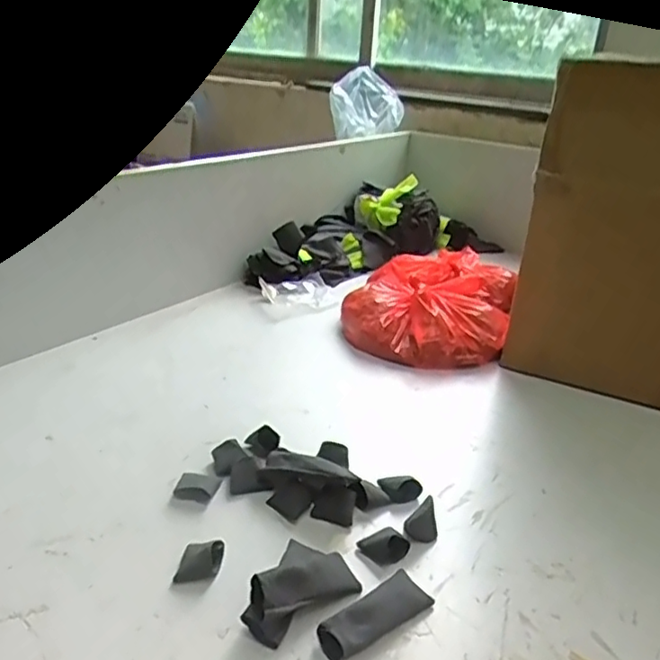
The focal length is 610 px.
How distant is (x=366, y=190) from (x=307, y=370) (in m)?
0.646

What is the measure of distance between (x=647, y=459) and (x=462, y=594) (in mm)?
357

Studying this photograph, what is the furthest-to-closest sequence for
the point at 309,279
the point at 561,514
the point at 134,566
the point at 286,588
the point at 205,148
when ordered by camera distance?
the point at 205,148
the point at 309,279
the point at 561,514
the point at 134,566
the point at 286,588

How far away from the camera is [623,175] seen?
0.766 meters

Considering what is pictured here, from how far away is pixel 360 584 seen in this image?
1.845 feet

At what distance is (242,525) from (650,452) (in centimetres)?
52.3

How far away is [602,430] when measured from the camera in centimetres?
80.0

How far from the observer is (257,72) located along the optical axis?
187.5cm

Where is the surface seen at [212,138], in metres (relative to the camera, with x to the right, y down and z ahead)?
(-0.393, -0.643, 2.055)

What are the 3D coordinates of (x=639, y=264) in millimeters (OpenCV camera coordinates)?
(519, -109, 1029)

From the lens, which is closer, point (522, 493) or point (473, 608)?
point (473, 608)

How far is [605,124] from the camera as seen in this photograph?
0.745 metres

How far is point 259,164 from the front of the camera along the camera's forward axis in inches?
46.96

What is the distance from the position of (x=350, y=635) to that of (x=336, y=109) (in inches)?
51.20

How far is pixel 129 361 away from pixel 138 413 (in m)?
0.117

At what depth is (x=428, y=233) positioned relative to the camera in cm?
136.8

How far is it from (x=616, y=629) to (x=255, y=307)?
0.754m

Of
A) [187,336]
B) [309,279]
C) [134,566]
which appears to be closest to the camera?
[134,566]

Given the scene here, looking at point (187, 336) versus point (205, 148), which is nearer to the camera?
point (187, 336)

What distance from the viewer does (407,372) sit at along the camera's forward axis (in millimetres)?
919

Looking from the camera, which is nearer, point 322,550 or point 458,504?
point 322,550

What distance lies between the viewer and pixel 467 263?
1.186 meters

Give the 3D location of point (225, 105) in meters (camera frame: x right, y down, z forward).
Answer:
(-0.339, -0.725, 1.984)
